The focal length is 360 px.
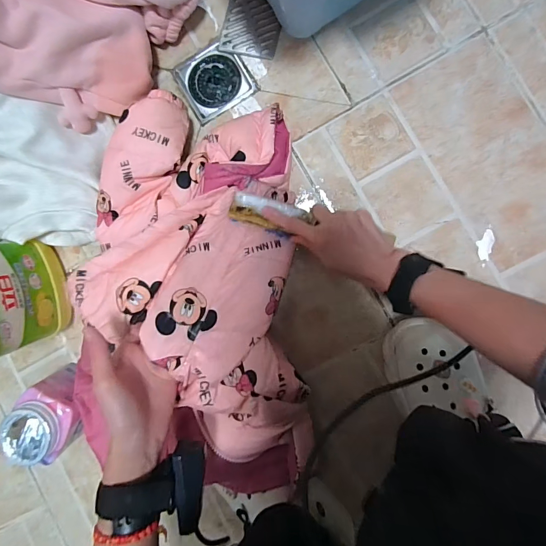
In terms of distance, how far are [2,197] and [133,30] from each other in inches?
11.53

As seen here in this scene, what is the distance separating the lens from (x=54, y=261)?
1.742ft

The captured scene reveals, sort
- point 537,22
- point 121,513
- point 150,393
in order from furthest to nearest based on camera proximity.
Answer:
point 537,22 → point 150,393 → point 121,513

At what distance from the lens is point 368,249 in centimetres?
41.5

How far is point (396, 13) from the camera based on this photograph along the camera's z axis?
473 millimetres

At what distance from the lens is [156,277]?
420mm

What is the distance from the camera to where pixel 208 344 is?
0.40 metres

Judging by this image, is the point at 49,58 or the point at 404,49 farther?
the point at 404,49

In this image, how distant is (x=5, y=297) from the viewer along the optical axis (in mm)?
422

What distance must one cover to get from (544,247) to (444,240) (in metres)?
0.13

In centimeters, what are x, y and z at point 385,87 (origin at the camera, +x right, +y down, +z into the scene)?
(15.9, -26.6, 48.7)

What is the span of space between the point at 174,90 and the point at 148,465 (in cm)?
48.9

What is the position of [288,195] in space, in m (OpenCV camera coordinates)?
(0.020, -0.110, 0.490)

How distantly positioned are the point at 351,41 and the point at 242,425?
525 mm

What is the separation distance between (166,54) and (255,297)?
0.40m

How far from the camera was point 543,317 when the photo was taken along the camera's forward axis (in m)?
0.31

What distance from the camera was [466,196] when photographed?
500mm

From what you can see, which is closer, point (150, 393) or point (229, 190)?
point (150, 393)

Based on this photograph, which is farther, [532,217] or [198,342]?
[532,217]

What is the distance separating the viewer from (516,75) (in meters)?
0.48

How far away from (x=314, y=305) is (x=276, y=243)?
0.369 ft

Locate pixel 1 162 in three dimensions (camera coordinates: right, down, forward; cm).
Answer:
(-36.8, -15.0, 44.3)

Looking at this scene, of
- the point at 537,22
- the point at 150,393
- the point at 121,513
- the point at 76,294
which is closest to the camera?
the point at 121,513
